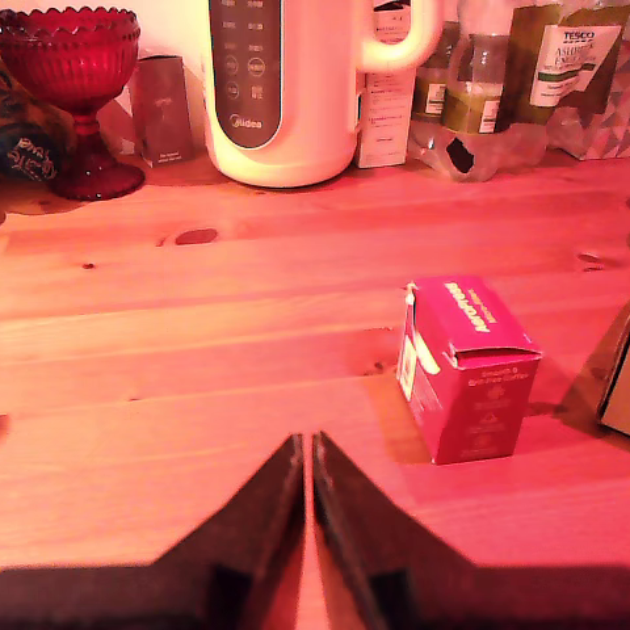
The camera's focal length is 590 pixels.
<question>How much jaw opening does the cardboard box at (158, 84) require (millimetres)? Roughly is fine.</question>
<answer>60 mm</answer>
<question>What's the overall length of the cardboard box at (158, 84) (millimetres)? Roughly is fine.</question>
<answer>113 mm</answer>
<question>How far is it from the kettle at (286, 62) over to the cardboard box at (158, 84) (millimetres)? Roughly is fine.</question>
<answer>173 mm</answer>
